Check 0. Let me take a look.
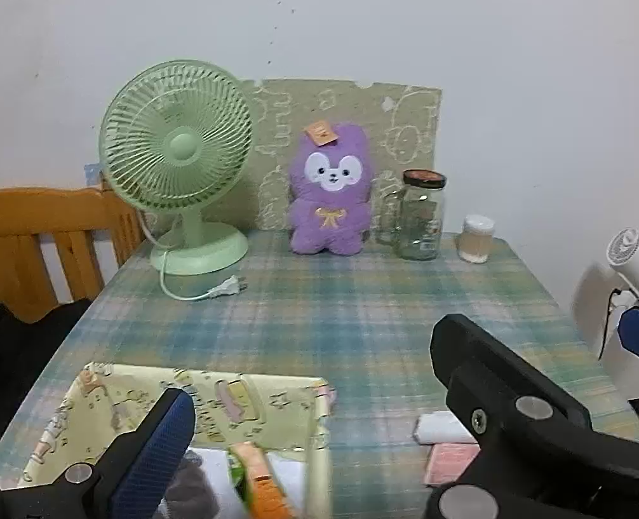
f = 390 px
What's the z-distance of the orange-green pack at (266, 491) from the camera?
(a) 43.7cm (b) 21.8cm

(b)

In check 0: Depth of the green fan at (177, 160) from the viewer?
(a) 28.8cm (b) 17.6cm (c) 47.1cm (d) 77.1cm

(c)

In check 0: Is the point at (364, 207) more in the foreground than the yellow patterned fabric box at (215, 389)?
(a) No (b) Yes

(a)

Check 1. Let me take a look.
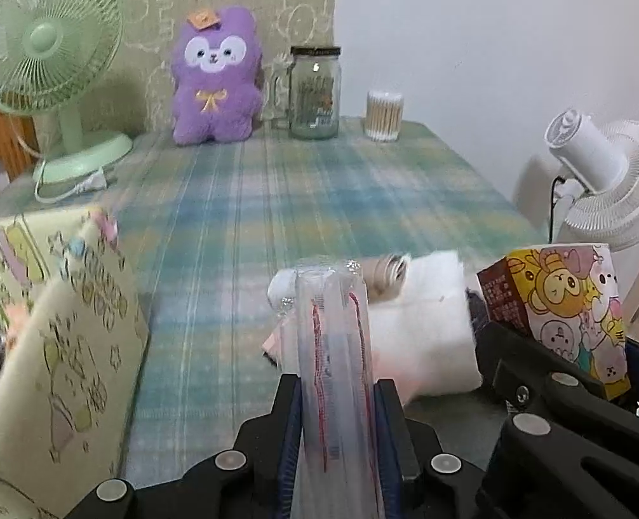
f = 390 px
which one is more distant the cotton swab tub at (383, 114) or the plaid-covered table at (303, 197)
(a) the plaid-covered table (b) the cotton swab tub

(b)

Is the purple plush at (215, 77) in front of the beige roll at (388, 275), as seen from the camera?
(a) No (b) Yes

(a)

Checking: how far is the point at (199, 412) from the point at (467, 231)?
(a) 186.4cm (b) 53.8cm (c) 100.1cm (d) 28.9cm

(d)

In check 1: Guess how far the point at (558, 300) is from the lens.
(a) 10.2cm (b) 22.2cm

(a)

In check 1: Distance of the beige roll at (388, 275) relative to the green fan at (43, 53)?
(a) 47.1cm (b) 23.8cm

(a)

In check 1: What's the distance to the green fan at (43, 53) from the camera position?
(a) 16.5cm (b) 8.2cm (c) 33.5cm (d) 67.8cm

(c)

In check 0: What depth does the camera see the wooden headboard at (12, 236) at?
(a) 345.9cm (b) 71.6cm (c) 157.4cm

(b)

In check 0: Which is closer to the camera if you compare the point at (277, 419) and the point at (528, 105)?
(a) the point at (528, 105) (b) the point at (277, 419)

(b)

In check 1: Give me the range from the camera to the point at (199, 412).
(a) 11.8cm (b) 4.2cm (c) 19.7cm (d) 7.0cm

(c)

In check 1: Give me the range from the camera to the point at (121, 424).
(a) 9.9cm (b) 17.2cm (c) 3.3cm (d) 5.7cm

(b)

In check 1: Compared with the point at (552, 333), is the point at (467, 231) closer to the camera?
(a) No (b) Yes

(a)

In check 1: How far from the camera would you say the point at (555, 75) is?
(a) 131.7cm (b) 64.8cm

(b)

